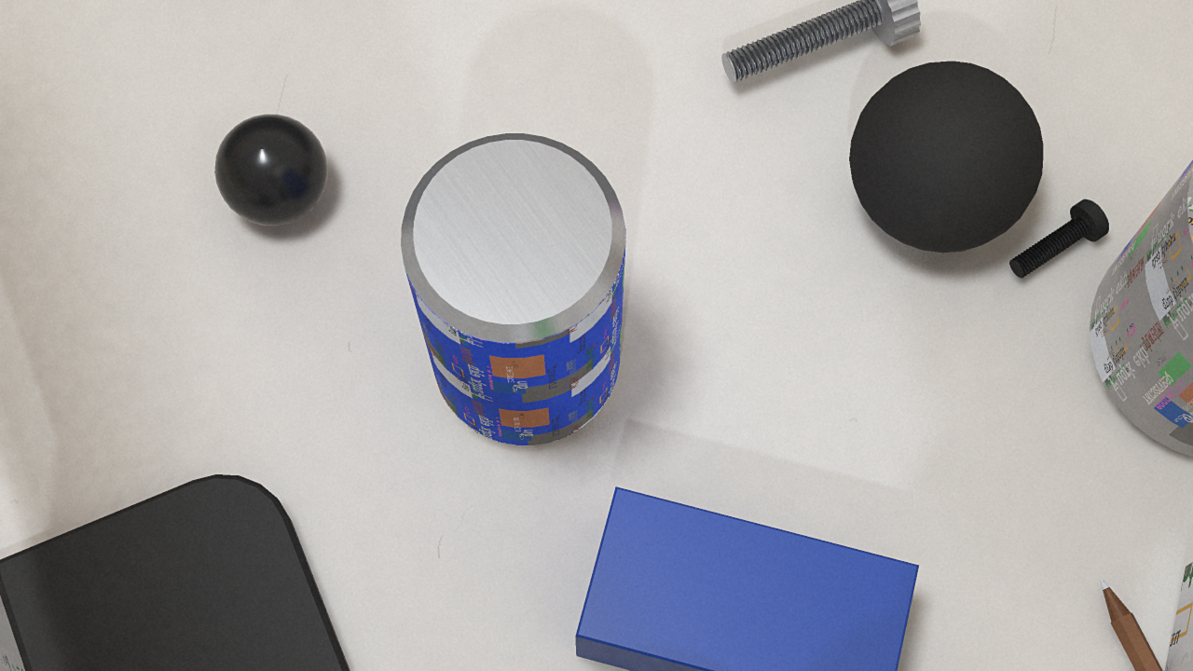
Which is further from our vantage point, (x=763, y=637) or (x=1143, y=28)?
(x=1143, y=28)

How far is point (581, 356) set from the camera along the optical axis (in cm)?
54.5

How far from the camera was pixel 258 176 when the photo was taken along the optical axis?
2.020ft

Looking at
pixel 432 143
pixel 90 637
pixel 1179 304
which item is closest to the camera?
pixel 1179 304

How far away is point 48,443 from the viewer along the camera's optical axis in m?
0.623

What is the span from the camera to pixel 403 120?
664 mm

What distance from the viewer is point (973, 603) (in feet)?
1.989

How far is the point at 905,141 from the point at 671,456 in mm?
135

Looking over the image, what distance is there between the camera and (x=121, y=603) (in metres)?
0.595

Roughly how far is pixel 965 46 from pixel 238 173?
275mm

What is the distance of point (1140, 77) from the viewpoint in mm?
670

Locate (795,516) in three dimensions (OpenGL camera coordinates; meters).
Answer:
(0.069, -0.063, -0.616)

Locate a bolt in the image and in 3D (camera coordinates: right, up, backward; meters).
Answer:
(1063, 237), at (0.167, 0.035, -0.638)

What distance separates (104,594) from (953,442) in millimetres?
295

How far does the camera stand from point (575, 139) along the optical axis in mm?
661

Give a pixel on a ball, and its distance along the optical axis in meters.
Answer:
(946, 157), 0.590 meters

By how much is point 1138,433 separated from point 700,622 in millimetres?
179

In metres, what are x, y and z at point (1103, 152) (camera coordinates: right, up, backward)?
(0.188, 0.068, -0.660)
